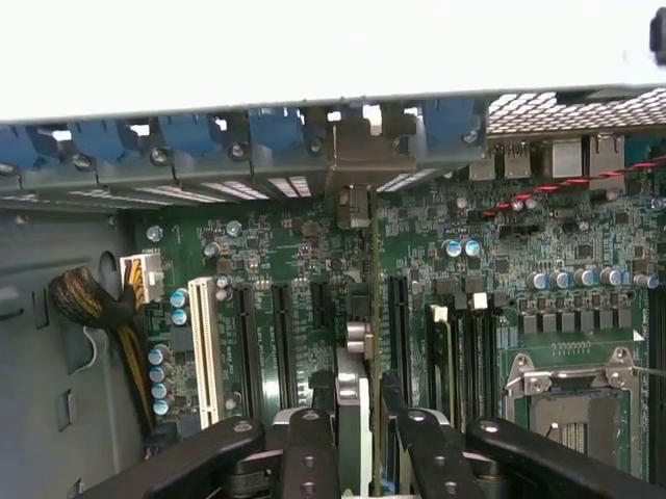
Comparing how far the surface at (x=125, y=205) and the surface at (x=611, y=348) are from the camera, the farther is the surface at (x=611, y=348).
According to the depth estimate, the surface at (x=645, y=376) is 8.9 inches from the camera.
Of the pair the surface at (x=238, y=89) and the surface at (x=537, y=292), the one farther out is the surface at (x=537, y=292).
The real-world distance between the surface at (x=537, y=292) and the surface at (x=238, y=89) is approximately 8.1 inches.
